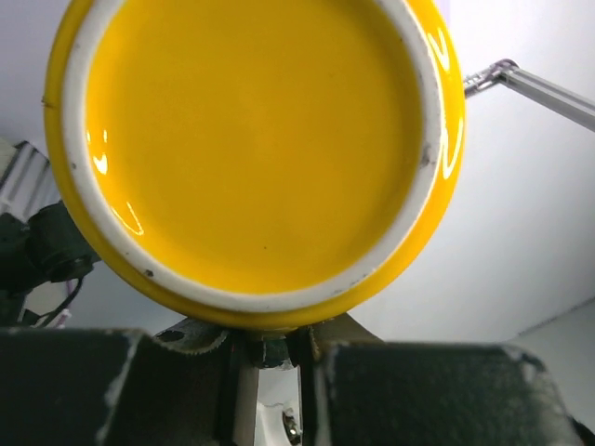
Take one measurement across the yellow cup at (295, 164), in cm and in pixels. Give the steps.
True size ≈ 8.7 cm
Edges: (52, 164), (459, 164)
Size in pixels = 459 - 52 = 407 px
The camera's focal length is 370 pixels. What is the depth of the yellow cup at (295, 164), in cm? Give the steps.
Depth = focal length · true size / size in pixels = 370 · 8.7 / 407 = 7.9 cm
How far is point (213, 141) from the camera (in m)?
0.079
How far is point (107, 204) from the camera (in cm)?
7.5
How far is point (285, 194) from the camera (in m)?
0.080
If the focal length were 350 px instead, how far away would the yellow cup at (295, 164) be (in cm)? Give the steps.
Depth = focal length · true size / size in pixels = 350 · 8.7 / 407 = 7.5 cm
